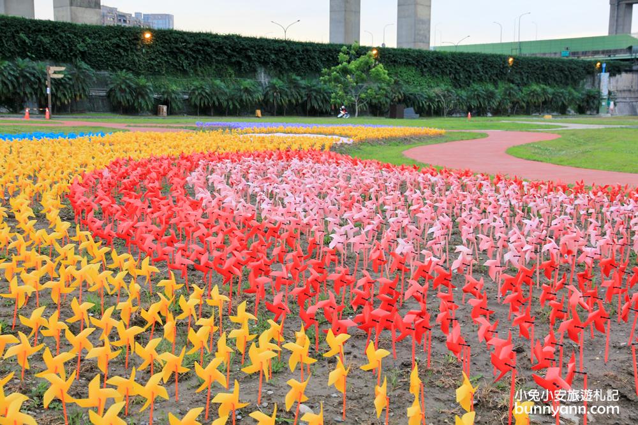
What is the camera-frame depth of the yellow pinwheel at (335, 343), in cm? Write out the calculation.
Opposite edges: (332, 329), (324, 356)
Actual size across the view ≈ 12.5 cm
Apparent size = √((332 − 324)² + (356 − 329)²) = 28 px
Focal length ≈ 640 px
Distance from the camera = focal length × actual size / apparent size = 640 × 12.5 / 28 = 285.7 cm
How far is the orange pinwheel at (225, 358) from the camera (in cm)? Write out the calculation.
Opposite edges: (223, 333), (228, 387)
Actual size across the view ≈ 24.2 cm
Apparent size = √((228 − 223)² + (387 − 333)²) = 54 px
Distance from the camera = focal length × actual size / apparent size = 640 × 24.2 / 54 = 286.8 cm
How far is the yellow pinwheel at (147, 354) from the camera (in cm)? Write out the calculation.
Opposite edges: (150, 339), (150, 374)
Actual size across the view ≈ 15.9 cm
Apparent size = 374 − 339 = 35 px
Distance from the camera = focal length × actual size / apparent size = 640 × 15.9 / 35 = 290.7 cm
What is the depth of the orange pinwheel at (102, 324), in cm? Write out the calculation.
Opposite edges: (90, 320), (114, 307)
Actual size across the view ≈ 13.3 cm
Apparent size = √((114 − 90)² + (320 − 307)²) = 27 px
Distance from the camera = focal length × actual size / apparent size = 640 × 13.3 / 27 = 315.3 cm
